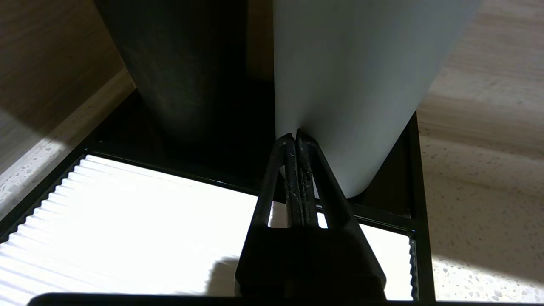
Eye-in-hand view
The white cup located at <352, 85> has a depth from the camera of 0.106 meters.
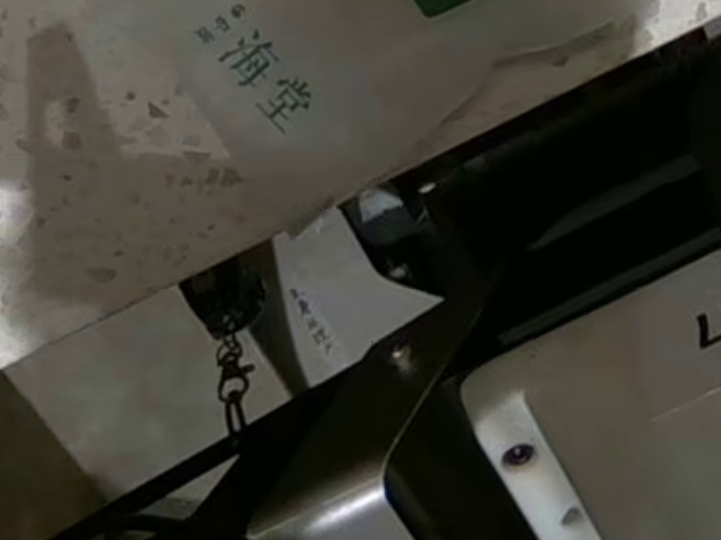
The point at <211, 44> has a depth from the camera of 0.197 meters.
